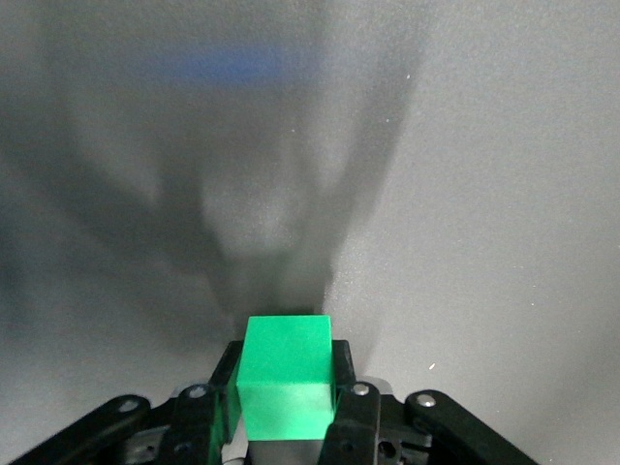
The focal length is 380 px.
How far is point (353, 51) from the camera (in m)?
0.12
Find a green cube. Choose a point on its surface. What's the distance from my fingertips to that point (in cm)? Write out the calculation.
Where the fingertips would meet: at (289, 378), depth ≈ 16.4 cm
Green cube: at (286, 372), depth ≈ 14.0 cm
Forward = object depth − fingertip depth = 14.0 − 16.4 = -2.4 cm
Right of the fingertips ≈ 0.0 cm
Down from the fingertips ≈ -1.2 cm
Distance = √(forward² + right² + down²) = √((-2.4)² + 0.0² + (-1.2)²) = 2.7 cm
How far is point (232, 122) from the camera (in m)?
0.13
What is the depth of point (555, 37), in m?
0.13
